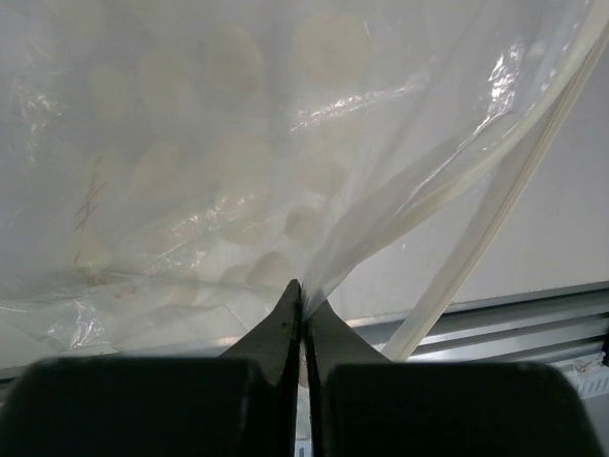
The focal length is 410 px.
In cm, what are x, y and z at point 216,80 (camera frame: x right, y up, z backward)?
(-5.1, 8.6, -23.1)

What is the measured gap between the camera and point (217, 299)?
0.28 m

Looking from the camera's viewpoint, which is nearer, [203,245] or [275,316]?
[275,316]

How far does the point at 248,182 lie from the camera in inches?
10.08

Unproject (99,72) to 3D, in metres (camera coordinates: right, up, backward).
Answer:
(-0.109, 0.083, -0.213)

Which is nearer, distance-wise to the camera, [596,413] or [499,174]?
[499,174]

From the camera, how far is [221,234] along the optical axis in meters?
0.26

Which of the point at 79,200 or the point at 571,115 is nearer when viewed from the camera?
the point at 79,200

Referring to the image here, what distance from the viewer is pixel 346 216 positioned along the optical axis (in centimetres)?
28.8

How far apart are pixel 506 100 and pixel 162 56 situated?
0.801 ft

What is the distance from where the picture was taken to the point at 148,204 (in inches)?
9.57

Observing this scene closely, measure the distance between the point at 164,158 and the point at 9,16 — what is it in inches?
3.79

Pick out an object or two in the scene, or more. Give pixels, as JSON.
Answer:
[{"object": "clear zip-top bag", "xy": [201, 163]}]

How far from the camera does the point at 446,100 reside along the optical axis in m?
0.28

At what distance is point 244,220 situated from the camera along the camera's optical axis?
264mm

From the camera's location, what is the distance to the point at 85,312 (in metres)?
0.26

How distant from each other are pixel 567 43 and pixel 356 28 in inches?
6.76

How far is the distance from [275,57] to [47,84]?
0.404 feet
